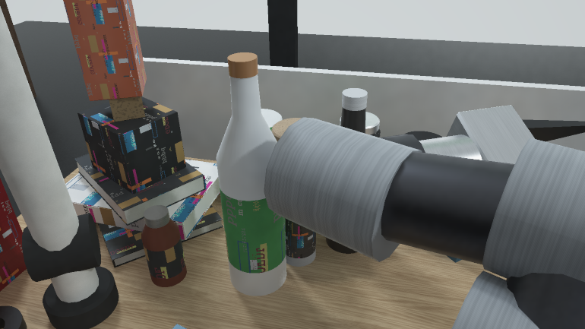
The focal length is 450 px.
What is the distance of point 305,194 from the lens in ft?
1.34

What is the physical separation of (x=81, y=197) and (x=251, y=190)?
1.115ft

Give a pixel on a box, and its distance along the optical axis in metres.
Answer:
(134, 144), 0.621 metres

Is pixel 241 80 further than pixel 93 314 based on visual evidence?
No

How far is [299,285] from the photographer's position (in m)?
0.60

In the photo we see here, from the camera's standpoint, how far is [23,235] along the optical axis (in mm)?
487

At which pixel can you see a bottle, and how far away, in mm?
(245, 188), 493 mm

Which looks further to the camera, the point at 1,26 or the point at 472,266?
the point at 472,266

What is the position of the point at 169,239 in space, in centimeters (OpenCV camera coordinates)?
(-15.4, 9.3, 56.2)

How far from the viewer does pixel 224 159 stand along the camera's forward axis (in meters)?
0.49

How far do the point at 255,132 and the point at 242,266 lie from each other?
0.18 metres

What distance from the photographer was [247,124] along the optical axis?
476 millimetres

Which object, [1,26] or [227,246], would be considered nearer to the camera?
[1,26]

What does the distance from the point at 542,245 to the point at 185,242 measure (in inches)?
19.39

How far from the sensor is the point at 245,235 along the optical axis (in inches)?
20.87

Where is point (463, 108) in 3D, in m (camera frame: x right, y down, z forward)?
(0.308, -0.102, 0.832)

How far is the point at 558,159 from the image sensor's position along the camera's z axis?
12.24 inches

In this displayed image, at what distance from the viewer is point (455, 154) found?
17.03 inches

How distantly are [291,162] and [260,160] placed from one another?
2.96 inches
